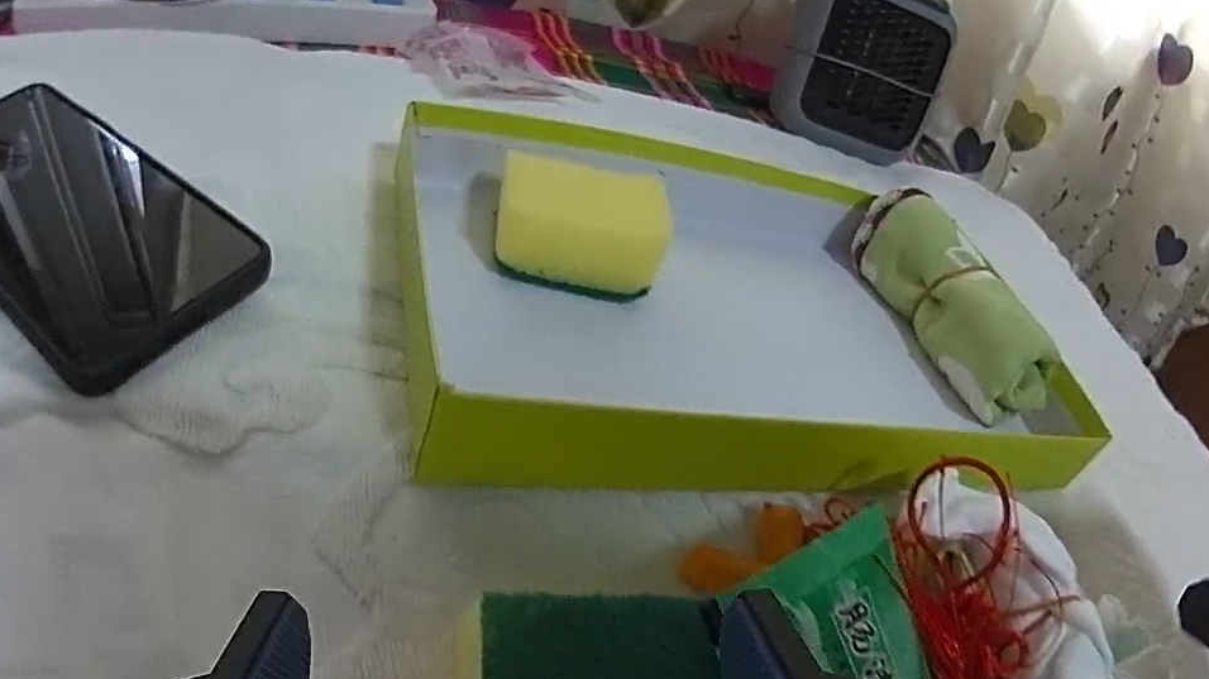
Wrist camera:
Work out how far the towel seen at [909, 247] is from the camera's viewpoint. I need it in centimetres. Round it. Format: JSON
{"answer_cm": 30}
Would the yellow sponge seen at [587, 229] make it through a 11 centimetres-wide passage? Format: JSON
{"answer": true}
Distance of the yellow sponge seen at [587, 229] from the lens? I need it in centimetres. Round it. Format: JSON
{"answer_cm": 25}
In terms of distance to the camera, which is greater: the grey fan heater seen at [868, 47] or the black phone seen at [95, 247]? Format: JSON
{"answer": "grey fan heater"}
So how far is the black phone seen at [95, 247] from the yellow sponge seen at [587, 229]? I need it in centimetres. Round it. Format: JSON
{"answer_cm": 16}
